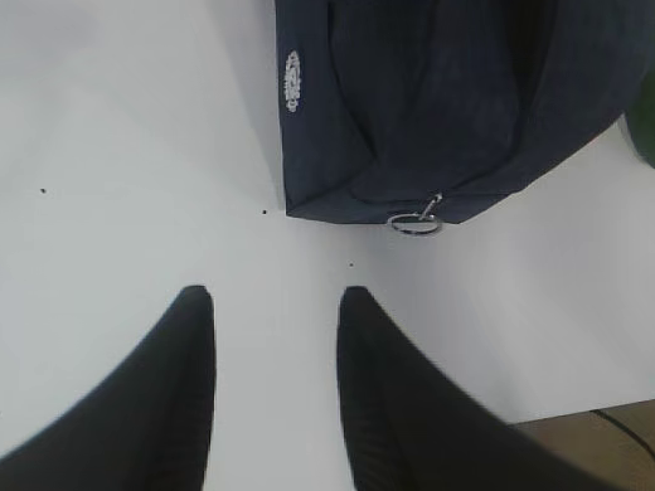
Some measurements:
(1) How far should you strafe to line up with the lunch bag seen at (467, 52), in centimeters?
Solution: 7.3cm right
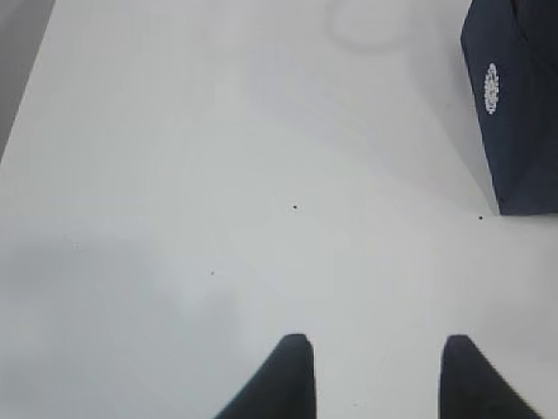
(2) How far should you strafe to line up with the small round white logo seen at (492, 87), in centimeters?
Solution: 8.7cm right
